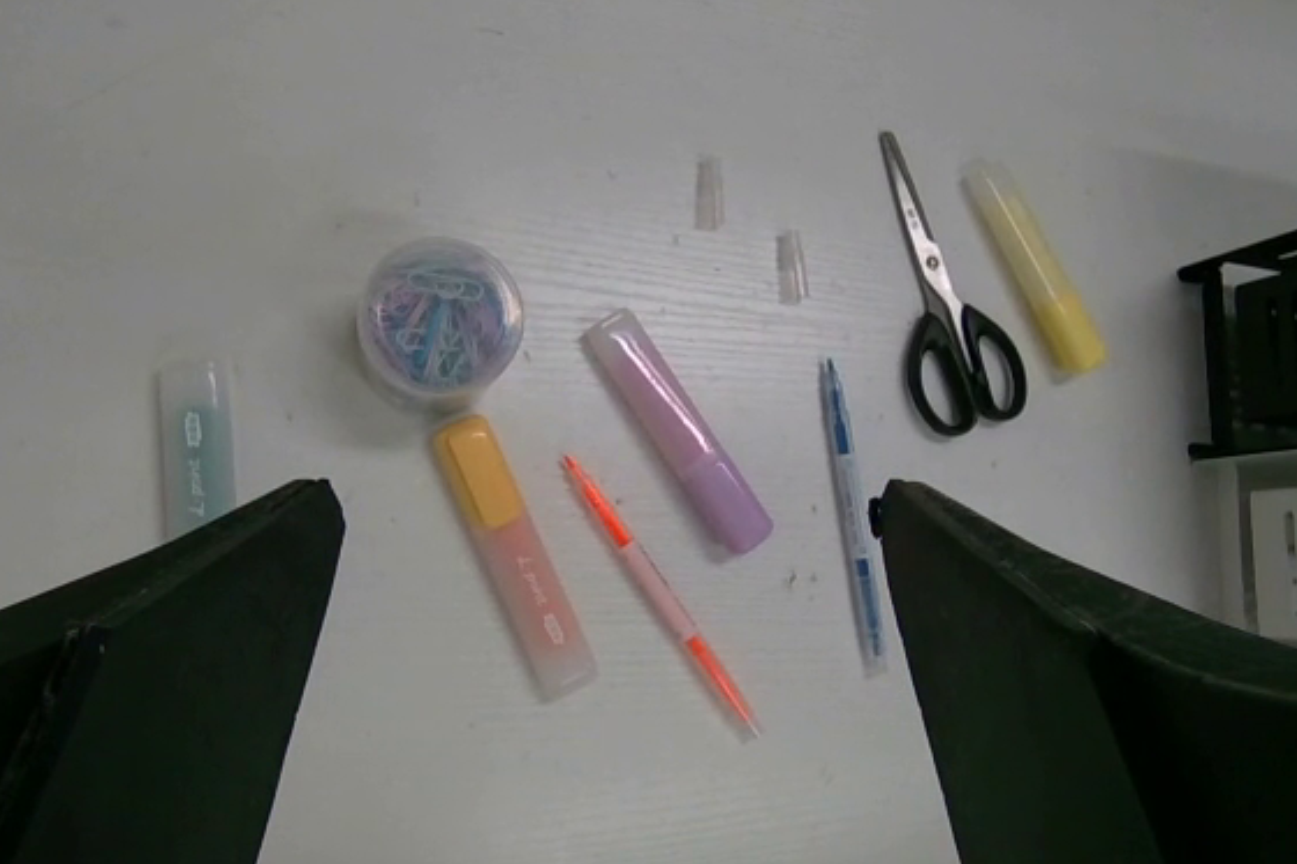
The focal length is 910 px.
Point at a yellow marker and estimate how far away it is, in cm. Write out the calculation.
Pixel: (1031, 267)
Edges: (981, 163), (1087, 371)
Span in pixels = sqrt((1087 - 981)**2 + (371 - 163)**2) = 233 px
Physical span ~ 12.0 cm
Distance from the camera = focal length * physical span / span in pixels = 910 * 12.0 / 233 = 46.9 cm
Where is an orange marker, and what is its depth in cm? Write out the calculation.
Pixel: (510, 554)
Edges: (452, 422), (572, 688)
Span in pixels = sqrt((572 - 452)**2 + (688 - 422)**2) = 292 px
Physical span ~ 11.7 cm
Distance from the camera = focal length * physical span / span in pixels = 910 * 11.7 / 292 = 36.5 cm
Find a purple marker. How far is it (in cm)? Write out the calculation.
Pixel: (675, 432)
Edges: (602, 322), (753, 547)
Span in pixels = sqrt((753 - 602)**2 + (547 - 322)**2) = 271 px
Physical span ~ 11.6 cm
Distance from the camera = focal length * physical span / span in pixels = 910 * 11.6 / 271 = 39.0 cm
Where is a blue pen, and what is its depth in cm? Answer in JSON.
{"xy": [853, 522], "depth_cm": 41.8}
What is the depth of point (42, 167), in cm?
33.8
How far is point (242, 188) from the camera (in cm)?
36.0
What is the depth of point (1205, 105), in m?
0.536
